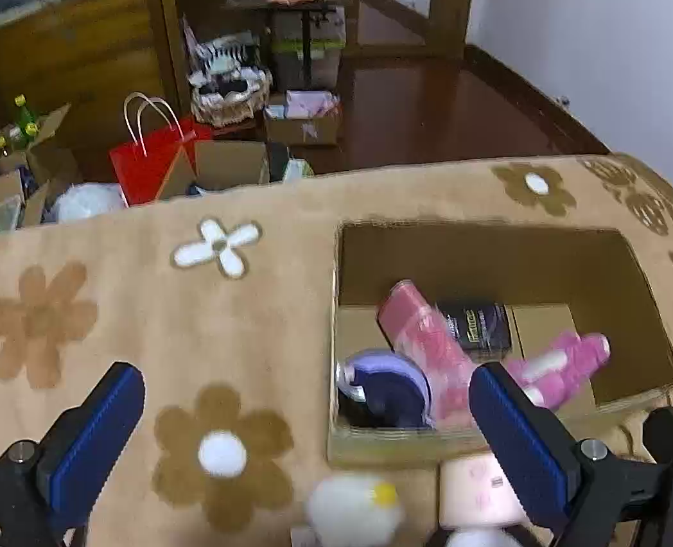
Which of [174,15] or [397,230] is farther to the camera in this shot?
[174,15]

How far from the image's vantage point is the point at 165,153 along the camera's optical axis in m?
0.769

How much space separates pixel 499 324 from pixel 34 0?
59.31 inches

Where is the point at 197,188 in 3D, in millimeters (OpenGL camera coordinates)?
(-312, 191, -840)

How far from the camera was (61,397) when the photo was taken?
0.278 metres

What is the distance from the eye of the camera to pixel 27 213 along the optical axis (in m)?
0.653

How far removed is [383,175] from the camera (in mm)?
481

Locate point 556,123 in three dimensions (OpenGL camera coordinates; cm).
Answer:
(101.5, 66.1, -151.2)

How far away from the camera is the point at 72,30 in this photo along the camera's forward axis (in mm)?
896

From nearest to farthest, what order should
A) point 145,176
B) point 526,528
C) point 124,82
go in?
point 526,528, point 145,176, point 124,82

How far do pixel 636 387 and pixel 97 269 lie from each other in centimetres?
51.7

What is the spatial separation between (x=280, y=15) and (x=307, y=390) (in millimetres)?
1415

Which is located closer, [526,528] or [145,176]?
[526,528]

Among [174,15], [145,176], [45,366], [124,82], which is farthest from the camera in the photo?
[124,82]

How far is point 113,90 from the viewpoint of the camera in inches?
43.25

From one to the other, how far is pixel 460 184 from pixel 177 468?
429 millimetres

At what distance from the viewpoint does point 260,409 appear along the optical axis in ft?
0.961

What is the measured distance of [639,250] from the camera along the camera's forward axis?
403mm

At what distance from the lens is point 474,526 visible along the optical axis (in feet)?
0.686

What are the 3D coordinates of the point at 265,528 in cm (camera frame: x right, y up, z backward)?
(-4.6, -18.2, -23.6)

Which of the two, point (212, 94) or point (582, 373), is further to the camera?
point (212, 94)

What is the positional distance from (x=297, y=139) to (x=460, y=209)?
35.48 inches

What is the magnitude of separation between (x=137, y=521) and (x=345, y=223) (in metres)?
0.271
